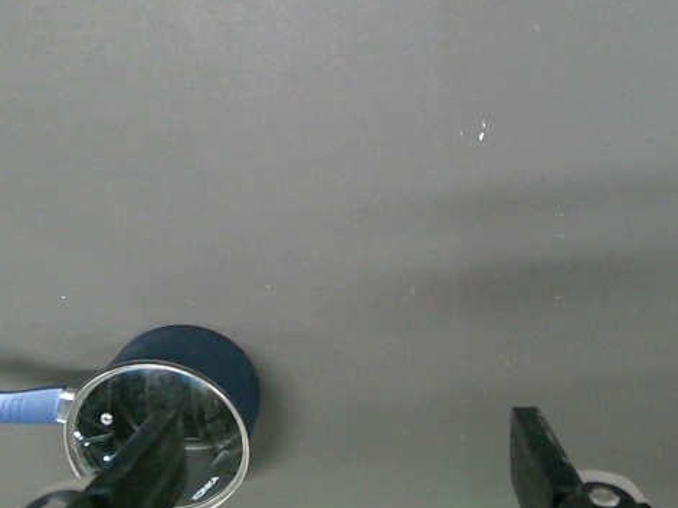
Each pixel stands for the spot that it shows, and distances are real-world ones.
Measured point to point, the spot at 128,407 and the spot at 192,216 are 19cm apart.
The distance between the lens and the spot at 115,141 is 53cm.
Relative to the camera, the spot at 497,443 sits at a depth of 61cm.
